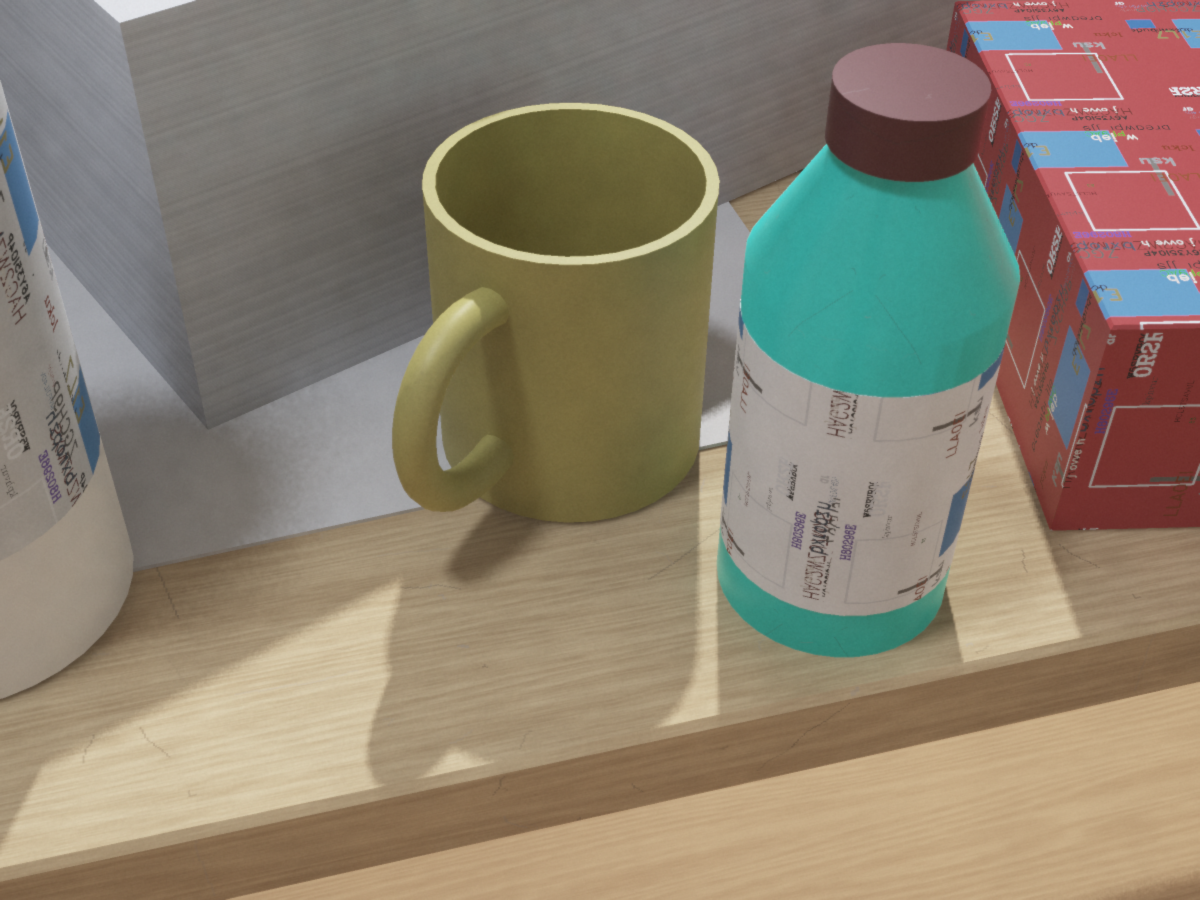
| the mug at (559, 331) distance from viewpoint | 34.9 cm |
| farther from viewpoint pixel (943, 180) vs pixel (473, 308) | pixel (473, 308) |
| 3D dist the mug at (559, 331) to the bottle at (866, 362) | 7.9 cm |
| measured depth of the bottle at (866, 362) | 30.0 cm |
